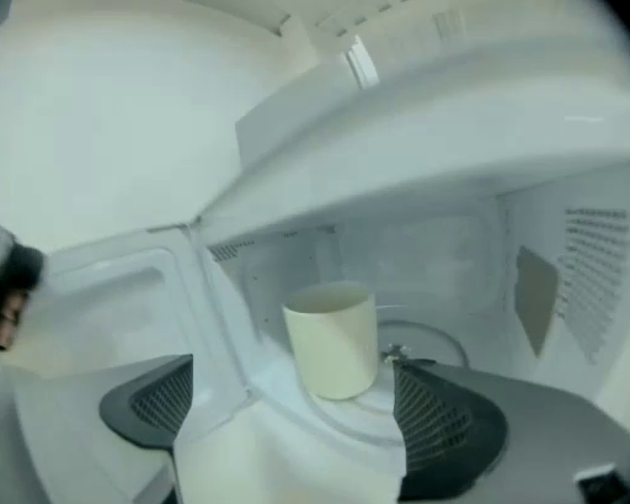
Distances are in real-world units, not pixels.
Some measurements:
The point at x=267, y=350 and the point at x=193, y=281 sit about 14.0 cm from each other.
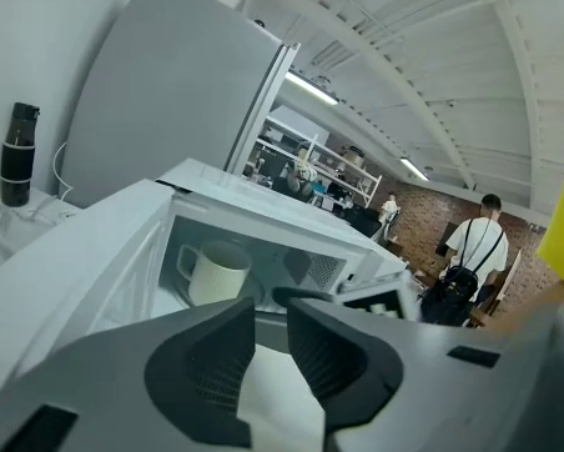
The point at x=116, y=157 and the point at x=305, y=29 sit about 274.4 cm from each other.
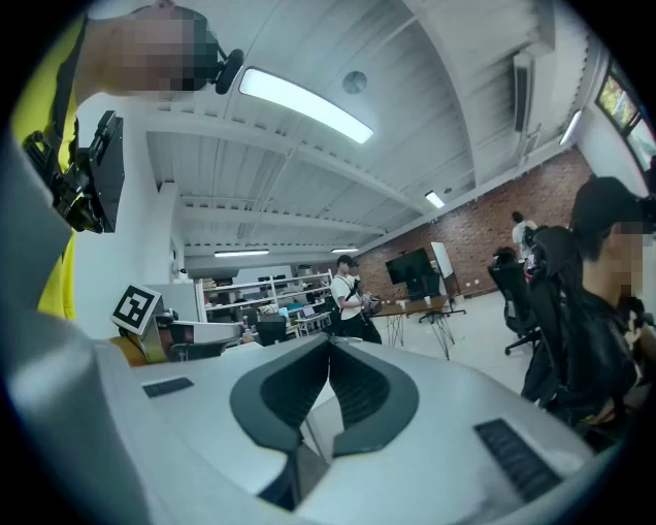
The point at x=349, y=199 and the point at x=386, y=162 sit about 105.7 cm from each other.
